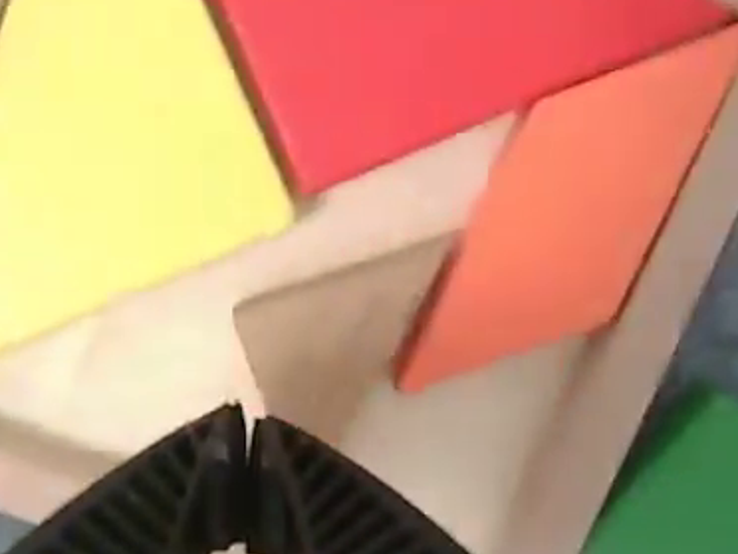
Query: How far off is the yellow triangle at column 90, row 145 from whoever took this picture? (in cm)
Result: Roughly 13.2 centimetres.
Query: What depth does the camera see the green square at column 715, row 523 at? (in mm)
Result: Roughly 150 millimetres.
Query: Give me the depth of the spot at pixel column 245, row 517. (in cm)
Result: Roughly 12.1 centimetres.
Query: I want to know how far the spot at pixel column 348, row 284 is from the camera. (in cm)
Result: Roughly 14.2 centimetres.
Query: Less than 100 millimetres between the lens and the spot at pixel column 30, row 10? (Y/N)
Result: N.
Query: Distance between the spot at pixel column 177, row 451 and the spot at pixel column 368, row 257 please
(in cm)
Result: Roughly 4.7 centimetres.
